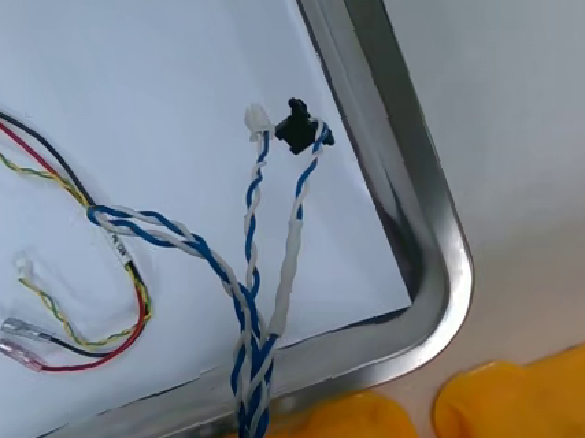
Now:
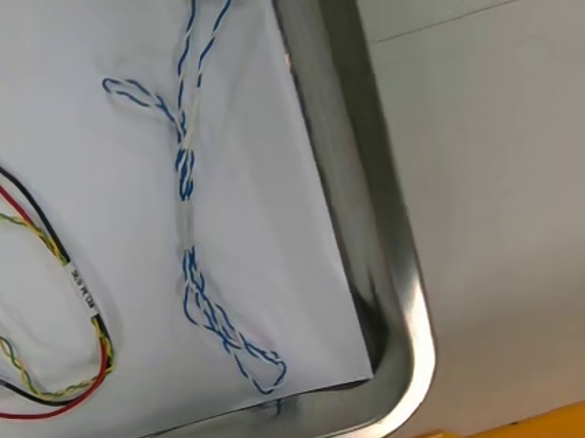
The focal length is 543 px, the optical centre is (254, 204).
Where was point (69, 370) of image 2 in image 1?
[109, 320]
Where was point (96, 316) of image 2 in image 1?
[129, 263]
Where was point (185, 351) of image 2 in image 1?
[219, 293]
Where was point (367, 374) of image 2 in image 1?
[406, 302]
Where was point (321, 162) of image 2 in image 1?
[335, 86]
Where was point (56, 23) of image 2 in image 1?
out of view
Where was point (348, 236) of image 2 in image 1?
[371, 160]
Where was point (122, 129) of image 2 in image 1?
[134, 74]
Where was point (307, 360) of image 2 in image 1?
[342, 294]
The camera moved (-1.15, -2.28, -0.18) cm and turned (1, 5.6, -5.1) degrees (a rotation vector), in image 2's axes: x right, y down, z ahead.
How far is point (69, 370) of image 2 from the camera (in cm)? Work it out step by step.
Match in image 1: (109, 320)
Lens distortion: small
With the camera's turn undone = (109, 320) rotated by (-1, -5.6, 5.1) degrees = (39, 318)
Shift in y = 318 - 370 = -52 px
Pixels from centre = 318 - 204 = 114 px
Depth = (focal length · move down - pixels from centre · move ahead) / shift = (543 · (-2.28) - 114 · (-0.18)) / (-52) = (-1238.04 - (-20.52)) / (-52) = -1217.52 / (-52) = 23.4 cm
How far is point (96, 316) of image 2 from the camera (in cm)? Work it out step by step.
Match in image 1: (129, 263)
Lens distortion: small
With the camera's turn undone = (129, 263) rotated by (-1, -5.6, 5.1) degrees = (66, 260)
Shift in y = 260 - 316 = -56 px
Pixels from centre = 260 - 204 = 56 px
Depth = (focal length · move down - pixels from centre · move ahead) / shift = (543 · (-2.28) - 56 · (-0.18)) / (-56) = (-1238.04 - (-10.08)) / (-56) = -1227.96 / (-56) = 21.9 cm
